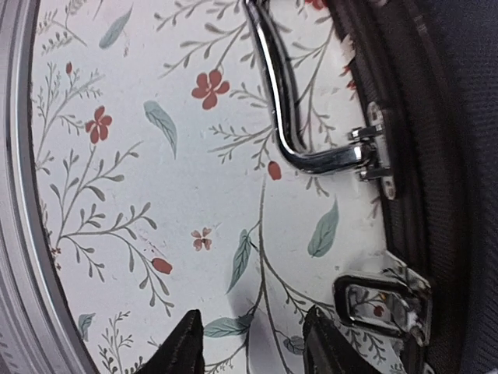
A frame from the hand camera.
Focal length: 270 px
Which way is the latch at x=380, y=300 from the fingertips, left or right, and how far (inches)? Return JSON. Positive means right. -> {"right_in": 2.5}
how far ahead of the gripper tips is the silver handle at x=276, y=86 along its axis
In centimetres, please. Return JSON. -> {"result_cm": 4.9}
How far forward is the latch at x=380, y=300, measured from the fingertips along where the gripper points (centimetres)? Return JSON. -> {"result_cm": 1.4}
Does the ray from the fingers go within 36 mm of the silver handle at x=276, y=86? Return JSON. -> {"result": false}
